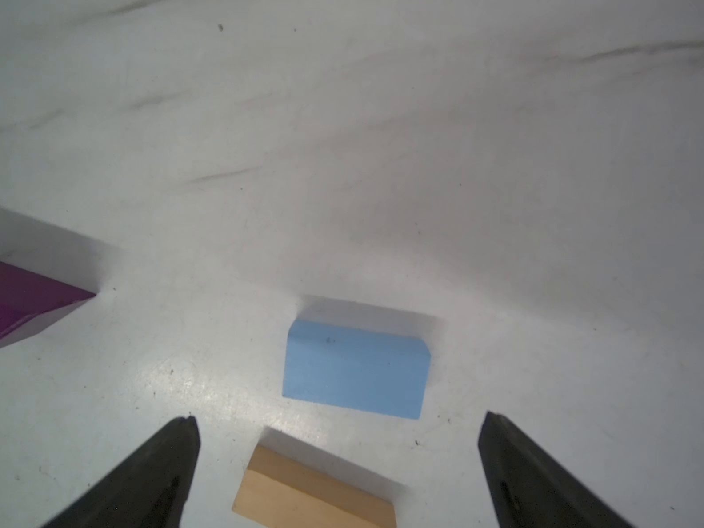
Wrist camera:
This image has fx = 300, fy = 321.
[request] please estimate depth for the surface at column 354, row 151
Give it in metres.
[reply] About 0.13 metres from the camera.
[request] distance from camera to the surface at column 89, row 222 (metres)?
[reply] 0.13 metres, roughly.
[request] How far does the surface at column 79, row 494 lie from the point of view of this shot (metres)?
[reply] Depth: 0.15 metres.
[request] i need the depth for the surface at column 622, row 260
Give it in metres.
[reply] It's 0.13 metres away.
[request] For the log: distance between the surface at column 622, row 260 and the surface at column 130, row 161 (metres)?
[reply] Around 0.22 metres, point to point.
